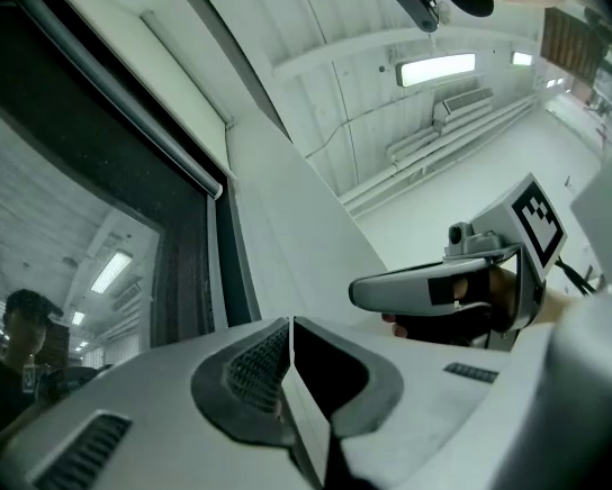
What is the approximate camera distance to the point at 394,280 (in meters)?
0.111

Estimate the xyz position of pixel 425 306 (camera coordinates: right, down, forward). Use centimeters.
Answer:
(7.8, 4.0, 9.7)

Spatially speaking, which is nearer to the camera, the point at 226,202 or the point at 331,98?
the point at 226,202

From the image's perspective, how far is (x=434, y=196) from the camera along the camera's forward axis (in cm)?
153.8

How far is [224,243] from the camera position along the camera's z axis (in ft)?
1.119

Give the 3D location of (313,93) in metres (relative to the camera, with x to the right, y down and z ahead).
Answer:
(0.069, -1.024, 0.913)

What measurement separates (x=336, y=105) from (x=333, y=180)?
28.21 inches

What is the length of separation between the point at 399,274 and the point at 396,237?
5.359 ft

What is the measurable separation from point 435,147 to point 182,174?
6.688 feet

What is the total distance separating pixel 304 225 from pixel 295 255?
6.6cm

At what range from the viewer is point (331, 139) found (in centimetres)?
125.6

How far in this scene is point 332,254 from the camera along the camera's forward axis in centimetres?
30.1

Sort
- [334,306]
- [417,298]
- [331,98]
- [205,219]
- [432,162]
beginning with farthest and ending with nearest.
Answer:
1. [432,162]
2. [331,98]
3. [205,219]
4. [334,306]
5. [417,298]

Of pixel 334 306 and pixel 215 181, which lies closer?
pixel 334 306

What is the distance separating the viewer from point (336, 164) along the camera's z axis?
148.2cm

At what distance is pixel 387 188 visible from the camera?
1.455 m

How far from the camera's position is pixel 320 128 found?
1.143 m

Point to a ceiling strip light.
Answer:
(434, 67)
